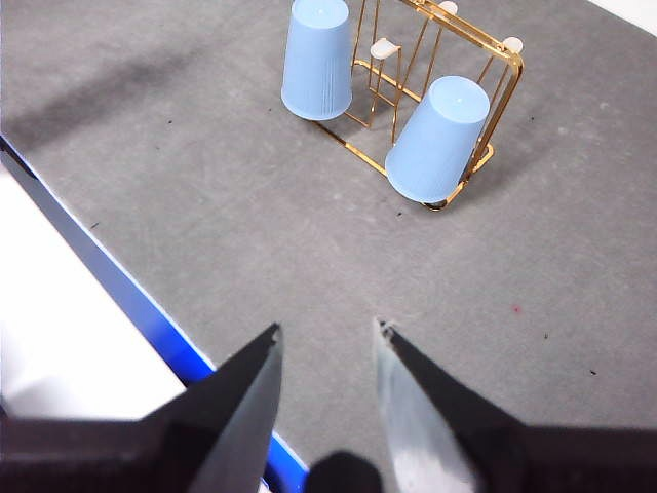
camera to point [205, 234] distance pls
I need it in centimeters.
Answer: 49.0 cm
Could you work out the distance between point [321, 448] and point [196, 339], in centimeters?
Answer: 15.2 cm
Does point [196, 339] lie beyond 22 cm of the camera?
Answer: yes
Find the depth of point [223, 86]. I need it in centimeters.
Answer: 59.0 cm
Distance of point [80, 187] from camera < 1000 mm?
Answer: yes
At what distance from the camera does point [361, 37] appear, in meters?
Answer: 0.652 m
